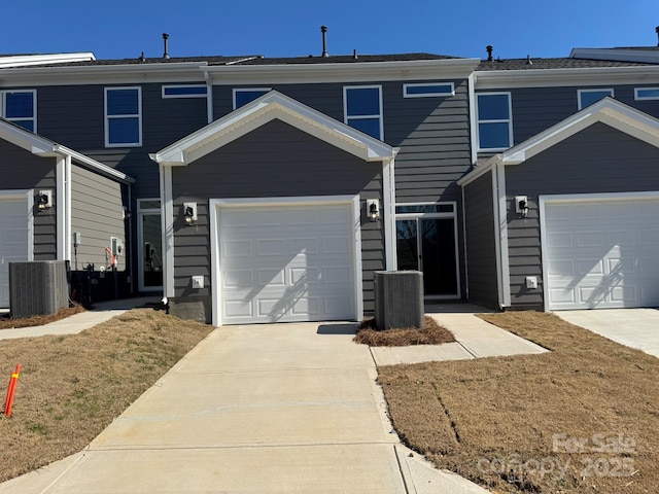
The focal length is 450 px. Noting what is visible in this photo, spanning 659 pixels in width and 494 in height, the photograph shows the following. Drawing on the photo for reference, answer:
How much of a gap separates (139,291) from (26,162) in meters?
4.30

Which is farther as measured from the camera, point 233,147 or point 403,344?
point 233,147

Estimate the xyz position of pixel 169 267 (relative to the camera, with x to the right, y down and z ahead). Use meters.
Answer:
(-3.01, 0.38, 8.48)

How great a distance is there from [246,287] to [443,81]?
25.4 feet

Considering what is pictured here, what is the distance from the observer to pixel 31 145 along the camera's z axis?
885 cm

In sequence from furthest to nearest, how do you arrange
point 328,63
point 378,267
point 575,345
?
point 328,63 > point 378,267 > point 575,345

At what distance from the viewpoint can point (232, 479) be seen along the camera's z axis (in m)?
3.11

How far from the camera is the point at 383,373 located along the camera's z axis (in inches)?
208

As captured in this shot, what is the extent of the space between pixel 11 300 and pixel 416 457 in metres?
7.84

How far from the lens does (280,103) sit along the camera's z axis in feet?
28.3

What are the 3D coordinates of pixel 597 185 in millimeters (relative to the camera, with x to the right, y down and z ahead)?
(5516, -1260, 9273)

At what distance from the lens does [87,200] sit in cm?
988

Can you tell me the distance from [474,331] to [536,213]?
337cm

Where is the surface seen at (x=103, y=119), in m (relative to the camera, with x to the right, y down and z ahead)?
(-6.14, -3.45, 12.24)

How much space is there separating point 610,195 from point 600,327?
324 cm

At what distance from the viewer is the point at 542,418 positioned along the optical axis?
3822 mm

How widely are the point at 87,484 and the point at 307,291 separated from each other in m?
5.86

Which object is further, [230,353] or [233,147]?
[233,147]

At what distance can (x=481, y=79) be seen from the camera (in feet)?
40.3

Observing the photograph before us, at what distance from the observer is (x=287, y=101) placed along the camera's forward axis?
8617 mm

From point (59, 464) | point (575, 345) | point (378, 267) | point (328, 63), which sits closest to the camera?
point (59, 464)

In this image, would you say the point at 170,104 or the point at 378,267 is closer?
the point at 378,267

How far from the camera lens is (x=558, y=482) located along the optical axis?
2916 mm
